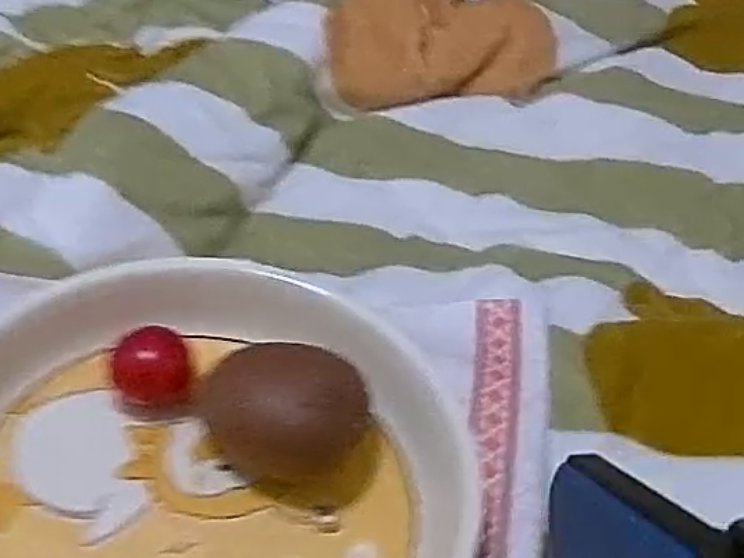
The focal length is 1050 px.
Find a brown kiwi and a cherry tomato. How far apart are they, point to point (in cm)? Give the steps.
Brown kiwi: at (291, 409), depth ≈ 35.2 cm
Cherry tomato: at (148, 363), depth ≈ 38.6 cm
Gap in the image plane ≈ 5.2 cm
Depth gap = 38.6 − 35.2 = 3.4 cm
Straight-line distance = √(gap in the image plane² + depth gap²) = √(5.2² + 3.4²) = 6.2 cm
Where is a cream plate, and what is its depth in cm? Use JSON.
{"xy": [430, 402], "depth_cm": 36.7}
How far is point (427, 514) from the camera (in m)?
0.351
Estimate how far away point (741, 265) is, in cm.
71.2
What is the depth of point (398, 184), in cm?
81.4
